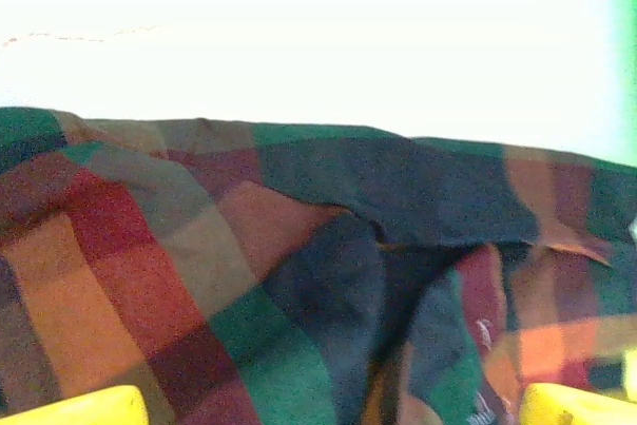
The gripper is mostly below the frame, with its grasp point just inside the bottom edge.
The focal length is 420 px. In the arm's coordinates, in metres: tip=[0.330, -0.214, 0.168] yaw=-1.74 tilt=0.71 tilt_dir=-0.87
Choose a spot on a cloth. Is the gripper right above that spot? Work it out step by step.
Cloth: pixel (330, 305)
Spot straight below the gripper: (208, 341)
Offset right in the picture: about 0.056 m
Offset up in the picture: about 0.017 m
Picture right, in the arm's axes = (cos(yaw), sin(yaw)) = (cos(-1.74), sin(-1.74)) = (-0.168, -0.986)
Picture up, in the arm's axes = (-sin(yaw), cos(yaw)) = (0.986, -0.168)
Move = offset right * picture right + offset up * picture up = 0.056 * (-0.168, -0.986) + 0.017 * (0.986, -0.168) = (0.007, -0.058) m
Goal = tip + move = (0.330, -0.214) + (0.007, -0.058) = (0.337, -0.272) m
Length of the move = sqrt(0.007^2 + (-0.058)^2) = 0.058 m
Lined up (within 0.02 m)? 0.058 >= 0.02, so no
